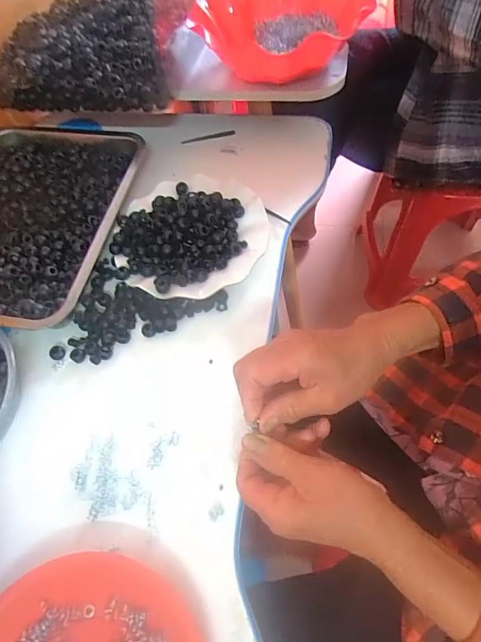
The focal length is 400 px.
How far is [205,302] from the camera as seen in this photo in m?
0.444

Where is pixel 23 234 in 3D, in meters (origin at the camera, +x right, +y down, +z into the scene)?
(-0.276, -0.109, 0.503)

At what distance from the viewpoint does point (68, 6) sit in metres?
0.558

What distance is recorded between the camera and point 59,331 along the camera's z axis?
0.445 m

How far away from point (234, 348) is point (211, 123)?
1.245ft

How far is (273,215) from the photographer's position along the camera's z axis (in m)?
0.497

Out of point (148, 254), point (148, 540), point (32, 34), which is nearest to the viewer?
point (148, 540)

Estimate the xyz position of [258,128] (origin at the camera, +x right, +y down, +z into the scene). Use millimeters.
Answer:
(27, -287, 589)

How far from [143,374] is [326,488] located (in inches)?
8.67

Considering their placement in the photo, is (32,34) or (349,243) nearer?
(32,34)

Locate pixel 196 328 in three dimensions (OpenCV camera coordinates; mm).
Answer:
(-48, 9, 433)

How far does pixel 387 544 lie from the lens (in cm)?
26.6

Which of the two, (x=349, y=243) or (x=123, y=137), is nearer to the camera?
(x=123, y=137)

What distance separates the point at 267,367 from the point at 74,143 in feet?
1.534

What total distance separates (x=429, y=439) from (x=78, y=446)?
0.327 m

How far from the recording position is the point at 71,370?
0.420 meters

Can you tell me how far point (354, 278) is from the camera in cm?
126.3

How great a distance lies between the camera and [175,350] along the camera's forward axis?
1.380 ft

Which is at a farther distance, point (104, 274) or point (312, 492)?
point (104, 274)

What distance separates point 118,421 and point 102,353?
7.7 centimetres

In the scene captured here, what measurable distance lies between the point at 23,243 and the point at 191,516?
381 mm

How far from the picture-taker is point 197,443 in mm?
373

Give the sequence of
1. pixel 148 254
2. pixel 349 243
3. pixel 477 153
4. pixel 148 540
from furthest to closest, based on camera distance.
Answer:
pixel 349 243 > pixel 477 153 > pixel 148 254 > pixel 148 540
